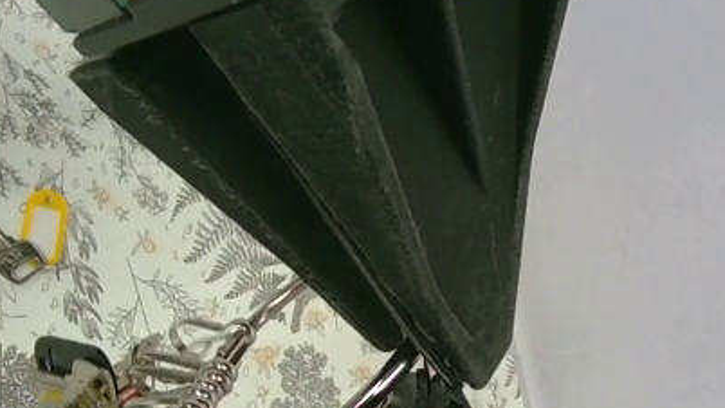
Prompt: The yellow tag located at (x=44, y=213): how long?
Response: approx. 1.5 inches

